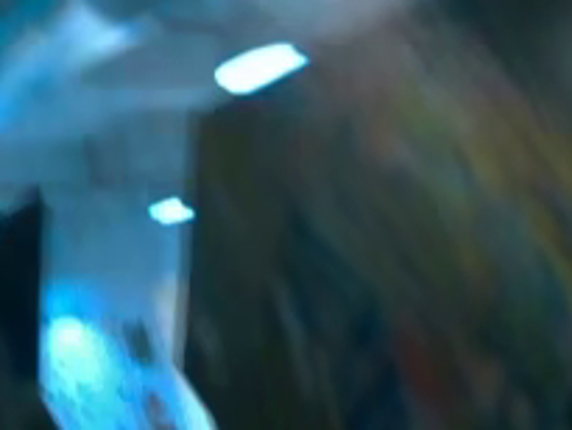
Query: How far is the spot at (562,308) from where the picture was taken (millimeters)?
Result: 748 mm, roughly.
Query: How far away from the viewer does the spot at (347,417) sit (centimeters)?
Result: I'd estimate 81.1 cm.
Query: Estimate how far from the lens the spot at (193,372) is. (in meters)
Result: 0.899 m or so.
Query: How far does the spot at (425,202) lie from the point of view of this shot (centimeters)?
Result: 82.7 cm from the camera.
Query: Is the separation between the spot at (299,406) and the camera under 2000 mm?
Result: Yes.
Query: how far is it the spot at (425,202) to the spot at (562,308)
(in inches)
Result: Estimated: 5.7 in.
